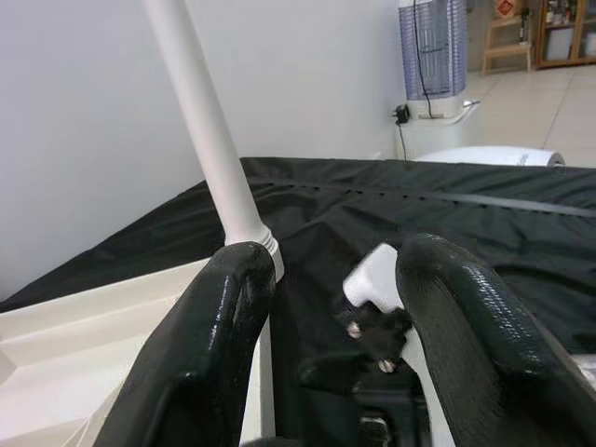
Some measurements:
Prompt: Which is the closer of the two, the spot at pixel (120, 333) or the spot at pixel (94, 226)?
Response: The spot at pixel (120, 333)

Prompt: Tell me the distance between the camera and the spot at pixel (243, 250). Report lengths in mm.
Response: Approx. 90 mm

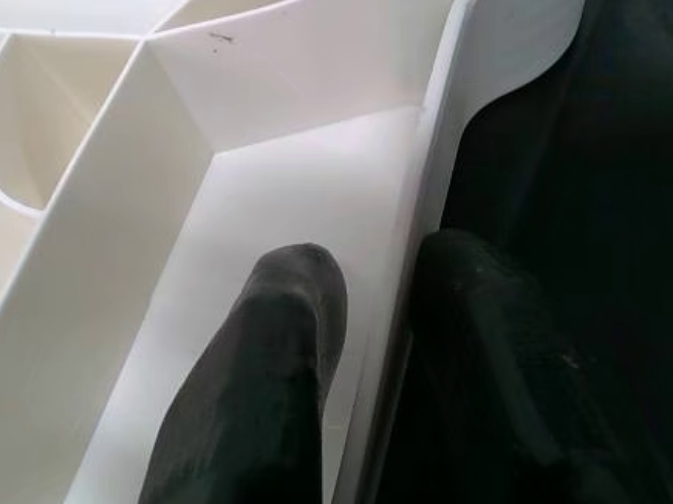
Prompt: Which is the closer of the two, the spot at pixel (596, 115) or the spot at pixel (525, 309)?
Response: The spot at pixel (525, 309)

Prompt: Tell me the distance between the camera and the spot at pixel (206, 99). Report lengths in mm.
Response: Approx. 123 mm

